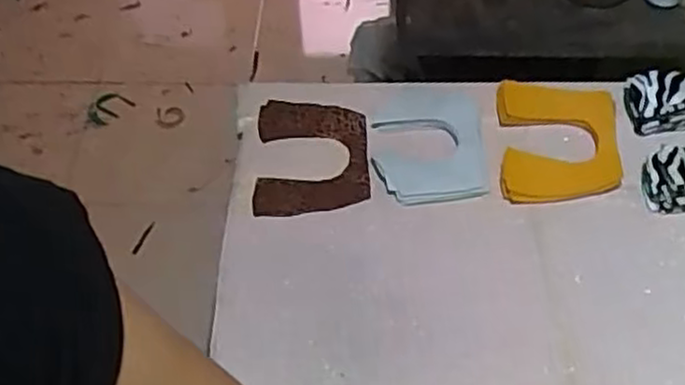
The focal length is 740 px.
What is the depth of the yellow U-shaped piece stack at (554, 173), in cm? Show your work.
Opposite edges: (500, 166), (622, 165)
Real size ≈ 13.3 cm
Size in pixels = sqrt((622 - 500)^2 + (166 - 165)^2) = 122 px
Distance = focal length * real size / size in pixels = 740 * 13.3 / 122 = 80.7 cm
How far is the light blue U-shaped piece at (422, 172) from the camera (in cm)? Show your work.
Opposite edges: (371, 156), (486, 156)
Real size ≈ 12.6 cm
Size in pixels = 486 - 371 = 115 px
Distance = focal length * real size / size in pixels = 740 * 12.6 / 115 = 81.1 cm
